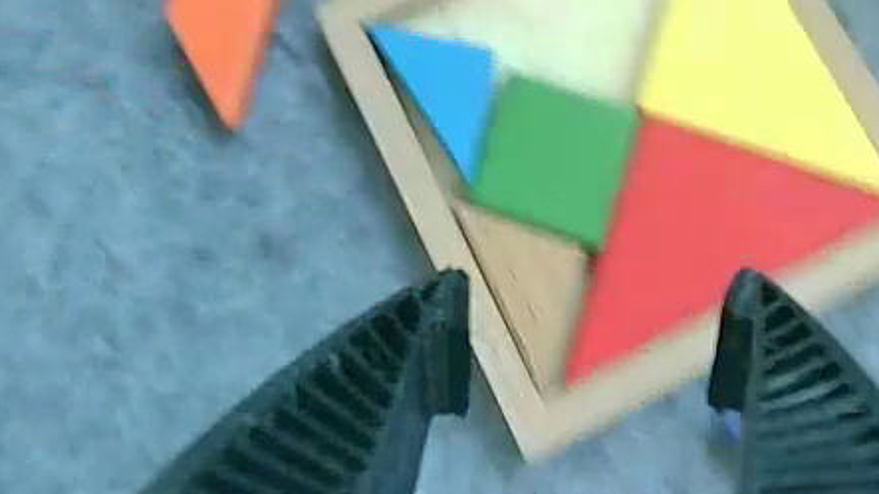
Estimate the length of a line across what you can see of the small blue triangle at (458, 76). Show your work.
Physical size ≈ 2.4 cm
Edges: (415, 106), (493, 53)
Size in pixels = √((493 - 415)² + (106 - 53)²) = 94 px
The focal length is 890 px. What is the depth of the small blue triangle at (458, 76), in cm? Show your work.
Distance from the camera = focal length × physical size / size in pixels = 890 × 2.4 / 94 = 22.7 cm
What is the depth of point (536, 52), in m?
0.233
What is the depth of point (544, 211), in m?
0.217
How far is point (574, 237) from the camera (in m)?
0.216
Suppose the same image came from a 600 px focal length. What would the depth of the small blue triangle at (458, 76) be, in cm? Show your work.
Distance from the camera = focal length × physical size / size in pixels = 600 × 2.4 / 94 = 15.3 cm
